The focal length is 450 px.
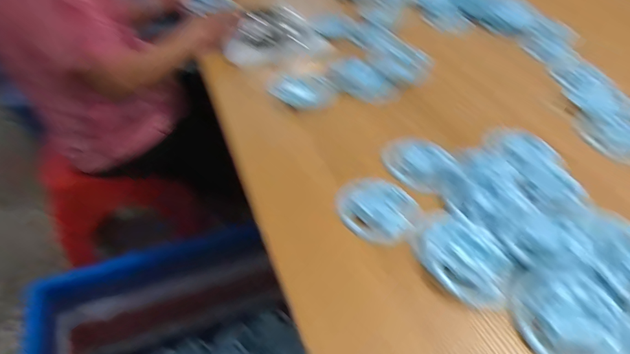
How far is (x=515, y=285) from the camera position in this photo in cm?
50.5

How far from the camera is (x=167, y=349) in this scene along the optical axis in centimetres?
105.6

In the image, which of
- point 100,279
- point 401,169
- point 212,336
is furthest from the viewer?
point 212,336

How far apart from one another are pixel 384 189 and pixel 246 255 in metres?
0.48

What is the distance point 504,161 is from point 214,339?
808 millimetres

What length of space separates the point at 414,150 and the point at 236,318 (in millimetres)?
677

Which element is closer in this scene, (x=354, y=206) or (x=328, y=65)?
(x=354, y=206)

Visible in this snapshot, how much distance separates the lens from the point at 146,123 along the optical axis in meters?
0.94

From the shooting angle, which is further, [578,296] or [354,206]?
[354,206]

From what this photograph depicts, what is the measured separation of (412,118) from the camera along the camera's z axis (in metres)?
0.79

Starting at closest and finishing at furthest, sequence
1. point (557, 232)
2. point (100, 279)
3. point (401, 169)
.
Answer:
point (557, 232)
point (401, 169)
point (100, 279)

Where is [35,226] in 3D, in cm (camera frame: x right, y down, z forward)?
(-88.0, 15.5, 143.3)

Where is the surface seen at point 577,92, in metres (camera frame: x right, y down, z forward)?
(0.476, -0.153, 0.805)

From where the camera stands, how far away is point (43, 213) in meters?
1.43

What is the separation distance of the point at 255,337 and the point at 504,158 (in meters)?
0.76

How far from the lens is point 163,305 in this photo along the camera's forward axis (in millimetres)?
1001

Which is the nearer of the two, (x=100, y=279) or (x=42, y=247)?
(x=100, y=279)

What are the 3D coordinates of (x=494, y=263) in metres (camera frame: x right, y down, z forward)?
(0.207, 0.099, 0.524)

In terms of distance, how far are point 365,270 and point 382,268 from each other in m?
0.02

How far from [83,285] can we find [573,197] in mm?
873

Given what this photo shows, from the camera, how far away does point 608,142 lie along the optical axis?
718mm

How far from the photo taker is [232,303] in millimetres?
1072

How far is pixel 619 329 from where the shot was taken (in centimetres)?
46.7
